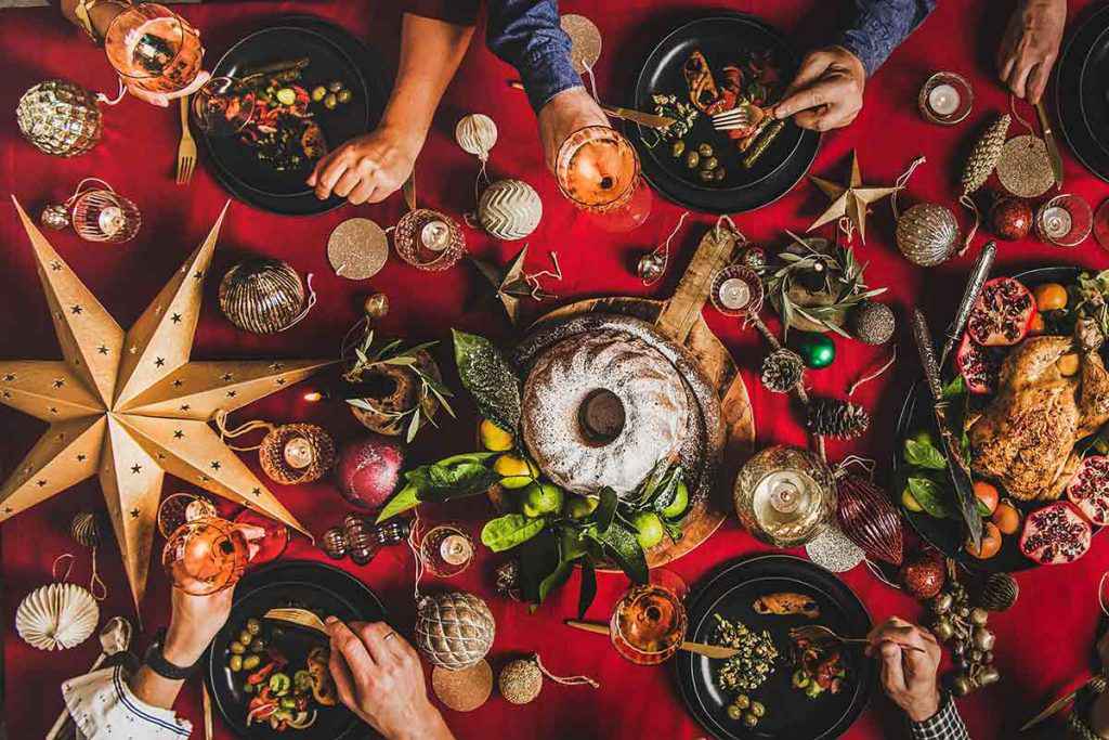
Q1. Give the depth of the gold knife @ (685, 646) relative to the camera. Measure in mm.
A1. 1017

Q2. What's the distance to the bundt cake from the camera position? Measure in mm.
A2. 943

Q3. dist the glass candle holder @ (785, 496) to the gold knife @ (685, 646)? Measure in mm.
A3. 219

